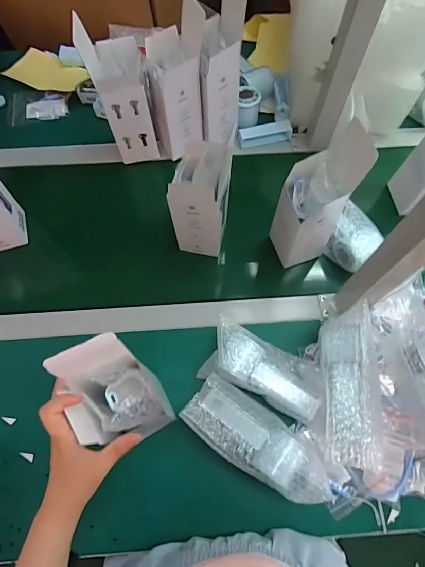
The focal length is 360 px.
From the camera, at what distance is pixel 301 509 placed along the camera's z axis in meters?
0.51

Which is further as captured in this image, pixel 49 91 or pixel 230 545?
pixel 49 91

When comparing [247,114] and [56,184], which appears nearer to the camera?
[247,114]

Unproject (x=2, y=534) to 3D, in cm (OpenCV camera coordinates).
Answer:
(-28.3, 33.8, 48.8)

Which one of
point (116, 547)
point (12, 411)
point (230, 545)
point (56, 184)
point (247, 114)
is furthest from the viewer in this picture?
point (56, 184)

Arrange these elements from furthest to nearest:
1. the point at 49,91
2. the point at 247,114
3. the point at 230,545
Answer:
the point at 49,91, the point at 247,114, the point at 230,545

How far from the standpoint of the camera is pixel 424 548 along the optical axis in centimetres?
108.7

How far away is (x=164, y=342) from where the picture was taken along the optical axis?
582mm

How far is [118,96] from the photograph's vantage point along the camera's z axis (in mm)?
569

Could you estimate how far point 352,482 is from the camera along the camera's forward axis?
1.614 feet

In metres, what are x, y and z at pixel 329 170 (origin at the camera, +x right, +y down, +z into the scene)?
(0.153, -0.148, 0.472)

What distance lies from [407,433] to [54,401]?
462mm

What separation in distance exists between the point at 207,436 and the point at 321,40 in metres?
0.61

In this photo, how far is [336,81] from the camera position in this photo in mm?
576

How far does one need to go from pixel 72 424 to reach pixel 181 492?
251 millimetres

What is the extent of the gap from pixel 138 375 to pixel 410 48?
624 millimetres

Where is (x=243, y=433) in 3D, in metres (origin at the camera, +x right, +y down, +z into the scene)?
(0.041, 0.202, 0.485)

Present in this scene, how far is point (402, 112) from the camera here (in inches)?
26.09

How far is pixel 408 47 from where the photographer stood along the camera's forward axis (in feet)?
1.82

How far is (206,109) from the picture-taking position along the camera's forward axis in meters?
0.63

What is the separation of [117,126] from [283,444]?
561 mm

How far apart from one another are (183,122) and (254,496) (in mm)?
612

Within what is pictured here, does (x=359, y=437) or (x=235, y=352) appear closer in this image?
(x=359, y=437)
